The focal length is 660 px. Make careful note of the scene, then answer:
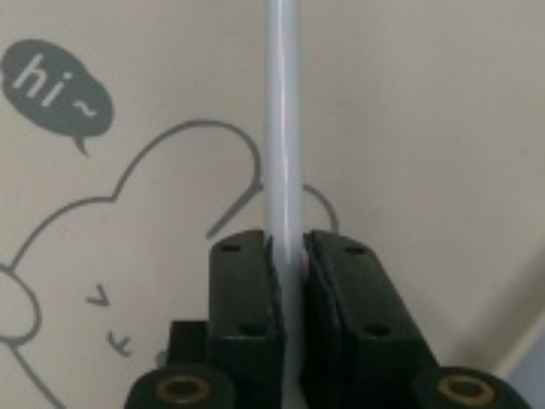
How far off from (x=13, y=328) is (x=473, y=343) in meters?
0.098

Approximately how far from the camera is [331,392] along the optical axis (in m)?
0.081

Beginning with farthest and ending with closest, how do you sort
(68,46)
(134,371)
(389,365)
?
(68,46)
(134,371)
(389,365)

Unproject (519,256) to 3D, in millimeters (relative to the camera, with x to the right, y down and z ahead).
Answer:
(53, 11, 145)

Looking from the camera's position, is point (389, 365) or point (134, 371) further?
point (134, 371)

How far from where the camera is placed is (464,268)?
0.144m

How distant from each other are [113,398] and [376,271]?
6.9 centimetres

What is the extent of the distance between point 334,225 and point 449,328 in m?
0.033

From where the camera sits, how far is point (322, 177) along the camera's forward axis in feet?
0.487

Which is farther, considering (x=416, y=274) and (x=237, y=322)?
(x=416, y=274)

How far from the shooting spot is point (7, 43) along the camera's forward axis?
0.513ft

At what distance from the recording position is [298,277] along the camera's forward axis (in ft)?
0.354

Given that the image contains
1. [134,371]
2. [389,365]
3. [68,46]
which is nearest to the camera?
[389,365]

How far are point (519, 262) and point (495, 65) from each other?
0.152ft

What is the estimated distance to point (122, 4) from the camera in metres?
0.160

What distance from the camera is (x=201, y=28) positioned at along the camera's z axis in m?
0.159

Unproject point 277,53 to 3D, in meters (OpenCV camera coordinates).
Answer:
(0.001, -0.029, 0.131)

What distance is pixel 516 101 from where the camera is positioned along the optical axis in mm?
156

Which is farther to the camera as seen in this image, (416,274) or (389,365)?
(416,274)

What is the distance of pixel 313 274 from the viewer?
0.324 ft

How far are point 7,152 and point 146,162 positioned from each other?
32 mm

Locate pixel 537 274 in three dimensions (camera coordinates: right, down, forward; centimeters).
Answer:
(5.7, 1.5, 14.4)

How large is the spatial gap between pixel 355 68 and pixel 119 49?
2.18 inches
